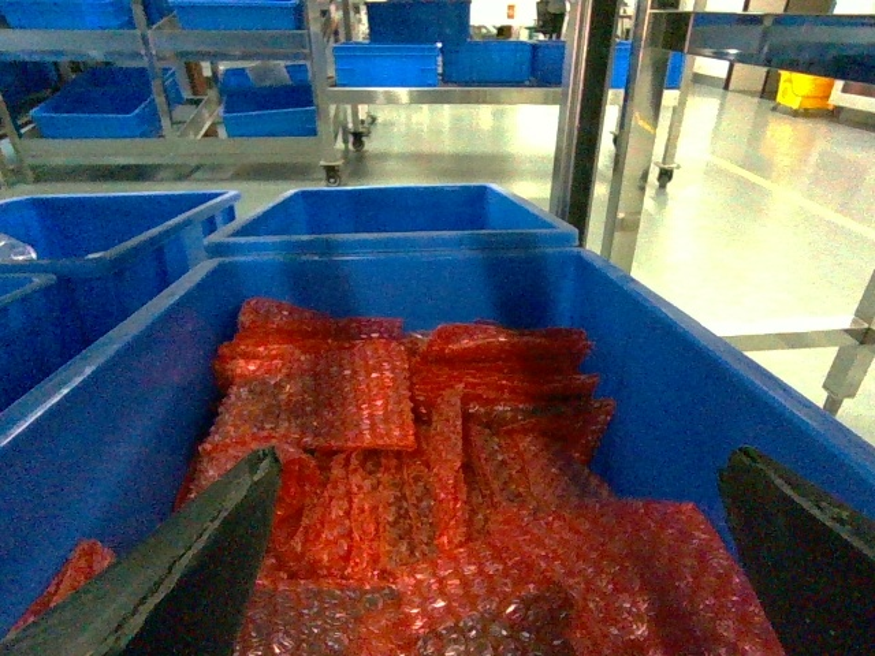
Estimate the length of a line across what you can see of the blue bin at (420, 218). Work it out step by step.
Actual size ≈ 35.3 cm
Edge pixels: (231, 224), (550, 214)
Apparent size = √((550 - 231)² + (224 - 214)²) = 319 px
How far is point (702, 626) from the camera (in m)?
0.208
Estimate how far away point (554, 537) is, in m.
0.254
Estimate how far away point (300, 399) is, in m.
0.388
